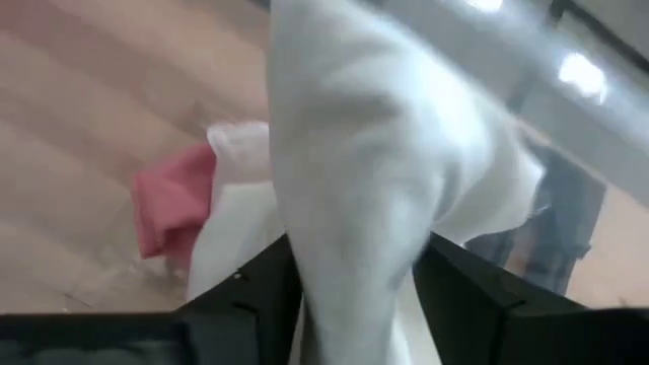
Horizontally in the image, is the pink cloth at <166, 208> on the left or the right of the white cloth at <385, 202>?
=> Left.
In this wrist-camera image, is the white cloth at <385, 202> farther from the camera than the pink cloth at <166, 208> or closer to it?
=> Closer.
